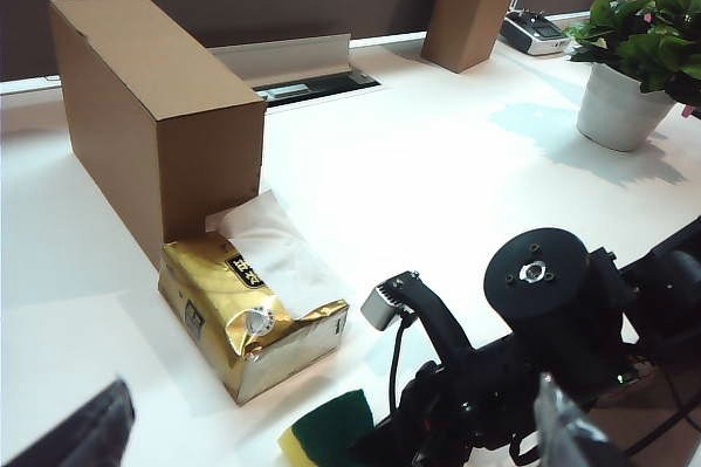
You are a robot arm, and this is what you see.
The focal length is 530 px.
(1) In the approach direction, what's the distance between the fingertips and the gold tissue pack at pixel (252, 315)?
Solution: 23.8 cm
(2) In the approach direction, what's the distance between the fingertips and the brown cardboard box at pixel (153, 116)?
Solution: 29.5 cm
(3) Need to know: does aligning with the brown cardboard box at pixel (153, 116) require a leftward move of the jaws? Reply YES or NO.
Solution: YES
(4) If I wanted my jaws lined up with the gold tissue pack at pixel (252, 315), how far would I slide sideways?
Solution: left 9.3 cm
